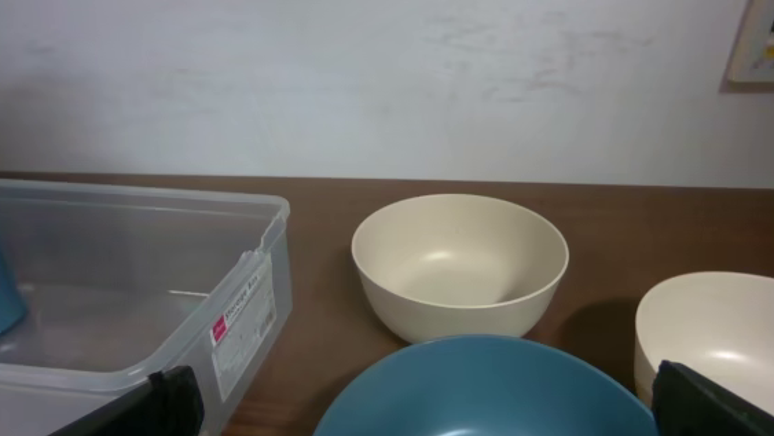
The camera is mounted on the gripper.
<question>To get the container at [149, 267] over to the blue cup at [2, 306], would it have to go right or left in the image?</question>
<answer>left</answer>
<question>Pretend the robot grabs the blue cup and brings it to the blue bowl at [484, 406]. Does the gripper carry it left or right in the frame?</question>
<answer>right</answer>
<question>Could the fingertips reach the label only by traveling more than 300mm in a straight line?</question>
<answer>no</answer>
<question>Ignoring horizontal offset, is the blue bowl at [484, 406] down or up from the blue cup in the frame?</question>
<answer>down</answer>
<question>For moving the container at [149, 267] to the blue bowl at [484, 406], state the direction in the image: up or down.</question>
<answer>down</answer>
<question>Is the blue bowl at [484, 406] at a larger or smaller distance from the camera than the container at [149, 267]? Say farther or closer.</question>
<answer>closer</answer>
